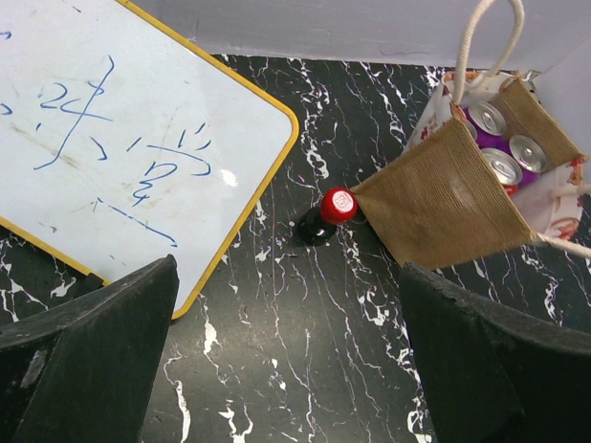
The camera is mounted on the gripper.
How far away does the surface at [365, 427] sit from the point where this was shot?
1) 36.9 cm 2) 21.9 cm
1
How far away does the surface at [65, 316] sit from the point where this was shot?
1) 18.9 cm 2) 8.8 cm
2
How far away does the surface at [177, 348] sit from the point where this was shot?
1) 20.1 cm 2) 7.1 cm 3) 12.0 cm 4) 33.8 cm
4
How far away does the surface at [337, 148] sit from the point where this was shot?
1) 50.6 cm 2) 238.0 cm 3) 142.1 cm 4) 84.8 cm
1
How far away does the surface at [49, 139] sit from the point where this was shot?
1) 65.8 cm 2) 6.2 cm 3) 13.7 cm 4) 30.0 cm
4
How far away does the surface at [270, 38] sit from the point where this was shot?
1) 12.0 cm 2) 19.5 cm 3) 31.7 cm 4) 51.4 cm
4
